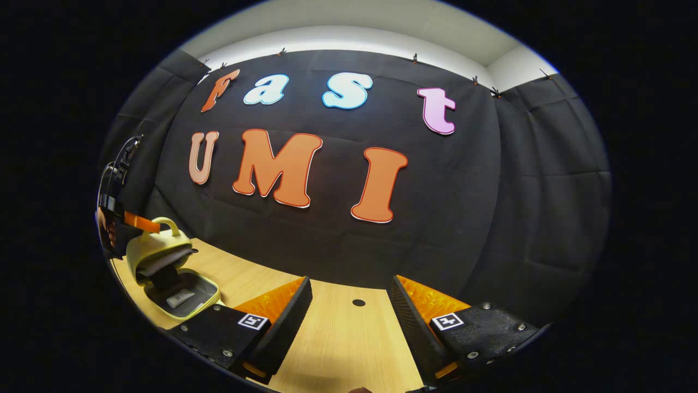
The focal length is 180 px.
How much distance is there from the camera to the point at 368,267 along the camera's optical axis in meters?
0.667

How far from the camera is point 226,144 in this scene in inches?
24.12

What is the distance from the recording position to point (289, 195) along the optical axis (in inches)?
24.67

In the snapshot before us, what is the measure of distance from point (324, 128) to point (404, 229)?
52.3 cm

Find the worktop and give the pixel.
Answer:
[338, 338]

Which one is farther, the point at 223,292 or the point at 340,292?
the point at 340,292

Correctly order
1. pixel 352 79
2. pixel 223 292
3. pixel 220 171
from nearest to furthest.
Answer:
pixel 223 292
pixel 352 79
pixel 220 171

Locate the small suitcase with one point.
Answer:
(164, 267)

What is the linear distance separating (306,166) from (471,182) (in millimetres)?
663

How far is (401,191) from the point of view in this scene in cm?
61.4

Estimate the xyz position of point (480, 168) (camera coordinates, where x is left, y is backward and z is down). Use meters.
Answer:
(-0.552, -0.588, -0.157)

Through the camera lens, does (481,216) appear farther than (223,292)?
Yes

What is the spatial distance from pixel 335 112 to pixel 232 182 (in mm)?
537

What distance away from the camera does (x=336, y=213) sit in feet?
2.075

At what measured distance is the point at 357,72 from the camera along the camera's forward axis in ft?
1.842

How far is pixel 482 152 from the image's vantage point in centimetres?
57.9

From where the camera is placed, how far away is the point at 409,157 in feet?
1.961

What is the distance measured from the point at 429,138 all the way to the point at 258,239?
2.754ft

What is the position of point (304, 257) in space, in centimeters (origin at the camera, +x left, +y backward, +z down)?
(19.0, -67.2, 26.3)
